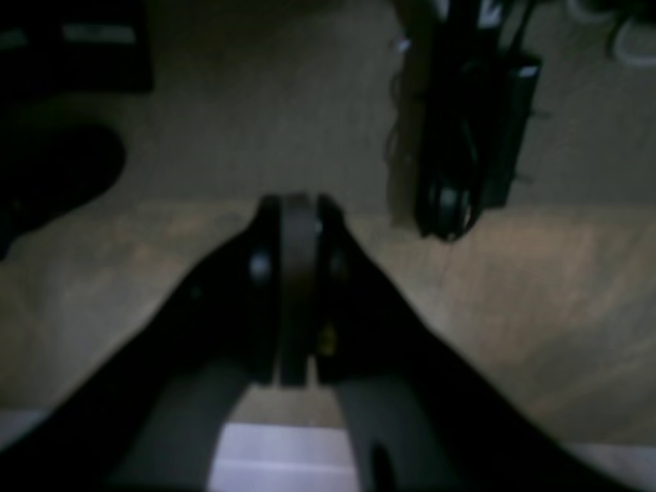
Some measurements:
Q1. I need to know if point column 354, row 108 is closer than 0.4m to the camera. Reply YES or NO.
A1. NO

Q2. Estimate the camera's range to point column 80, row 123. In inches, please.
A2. Approximately 27.5in

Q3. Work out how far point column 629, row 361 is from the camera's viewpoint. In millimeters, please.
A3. Approximately 997mm

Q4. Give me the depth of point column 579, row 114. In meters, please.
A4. Approximately 0.701m

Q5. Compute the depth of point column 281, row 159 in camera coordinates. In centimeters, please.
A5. Approximately 73.8cm

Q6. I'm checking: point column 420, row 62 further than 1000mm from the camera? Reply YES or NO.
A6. NO

